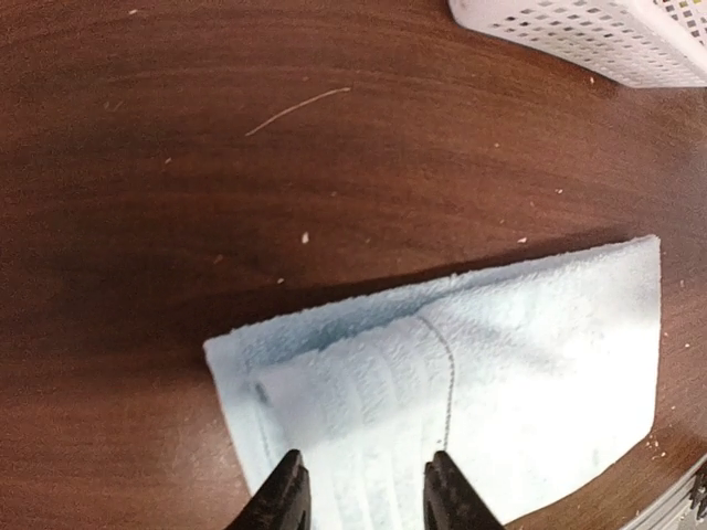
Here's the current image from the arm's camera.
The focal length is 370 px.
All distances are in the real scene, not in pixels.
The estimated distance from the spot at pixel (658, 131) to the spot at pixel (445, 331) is 31 cm.
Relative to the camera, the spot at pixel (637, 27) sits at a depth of 12 cm.
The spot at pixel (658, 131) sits 25 cm from the camera.
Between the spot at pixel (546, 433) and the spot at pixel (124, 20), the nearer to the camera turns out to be the spot at pixel (124, 20).
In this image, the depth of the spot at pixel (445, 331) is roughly 15 cm.
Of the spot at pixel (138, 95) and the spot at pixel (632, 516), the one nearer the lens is the spot at pixel (138, 95).
